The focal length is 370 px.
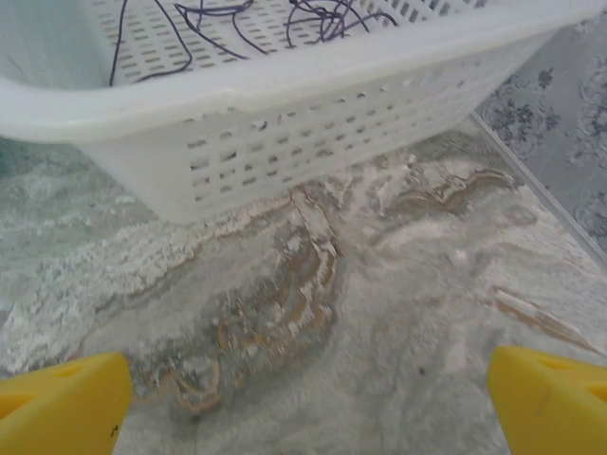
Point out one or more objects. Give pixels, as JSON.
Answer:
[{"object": "dark cables", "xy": [224, 10]}]

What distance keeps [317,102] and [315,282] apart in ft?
0.280

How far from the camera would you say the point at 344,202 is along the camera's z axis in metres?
0.204

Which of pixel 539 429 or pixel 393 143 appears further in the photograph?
pixel 393 143

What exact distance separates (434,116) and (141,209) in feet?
0.529

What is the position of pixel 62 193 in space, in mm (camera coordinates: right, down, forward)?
(-126, -18, 191)

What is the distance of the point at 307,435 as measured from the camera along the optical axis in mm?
141

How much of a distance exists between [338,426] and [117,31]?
0.946 feet

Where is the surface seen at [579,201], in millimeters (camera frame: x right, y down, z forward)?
(200, -19, 267)

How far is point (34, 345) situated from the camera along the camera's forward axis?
15.0 cm

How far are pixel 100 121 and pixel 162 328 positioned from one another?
0.105 meters

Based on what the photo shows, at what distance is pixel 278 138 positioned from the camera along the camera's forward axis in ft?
0.449

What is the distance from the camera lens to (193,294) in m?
0.168

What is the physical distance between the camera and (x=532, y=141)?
0.290 metres

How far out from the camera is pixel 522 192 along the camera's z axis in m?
0.221

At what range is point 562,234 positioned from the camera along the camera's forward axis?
8.11 inches

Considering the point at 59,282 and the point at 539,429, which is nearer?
the point at 539,429
